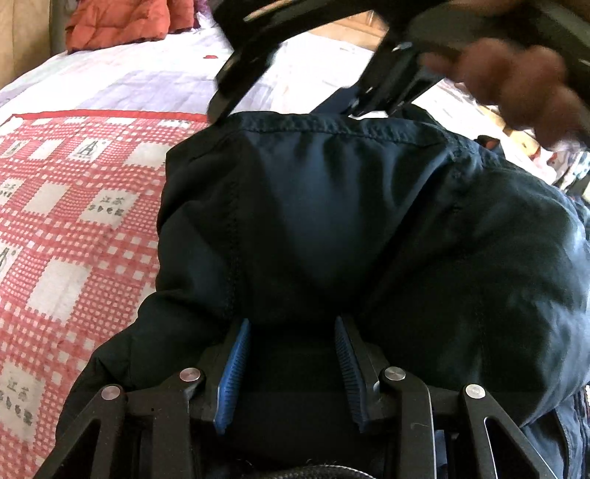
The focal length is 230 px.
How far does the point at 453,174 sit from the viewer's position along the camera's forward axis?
0.097 m

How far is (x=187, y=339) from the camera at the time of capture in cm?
9.6

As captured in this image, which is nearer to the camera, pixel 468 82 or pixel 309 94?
pixel 468 82

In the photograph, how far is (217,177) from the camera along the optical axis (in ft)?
0.335

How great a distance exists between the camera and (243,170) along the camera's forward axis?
97mm

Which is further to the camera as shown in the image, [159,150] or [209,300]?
[159,150]

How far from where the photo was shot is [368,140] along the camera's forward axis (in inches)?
4.02

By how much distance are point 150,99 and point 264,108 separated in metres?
0.164

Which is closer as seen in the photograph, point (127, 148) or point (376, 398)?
point (376, 398)

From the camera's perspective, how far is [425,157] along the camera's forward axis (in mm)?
98

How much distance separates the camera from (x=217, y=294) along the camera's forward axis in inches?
3.96

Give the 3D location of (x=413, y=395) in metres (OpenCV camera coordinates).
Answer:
(0.038, 0.047, 0.056)

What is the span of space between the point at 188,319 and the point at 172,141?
0.600 feet

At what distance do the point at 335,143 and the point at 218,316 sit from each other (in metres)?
0.095

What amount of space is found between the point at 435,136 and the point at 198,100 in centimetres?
29.0

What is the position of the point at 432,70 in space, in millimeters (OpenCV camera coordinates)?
(63, -77, 74)

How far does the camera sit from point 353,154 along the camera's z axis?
0.332 ft

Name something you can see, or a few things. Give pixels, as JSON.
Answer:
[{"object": "dark navy jacket", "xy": [350, 220]}]
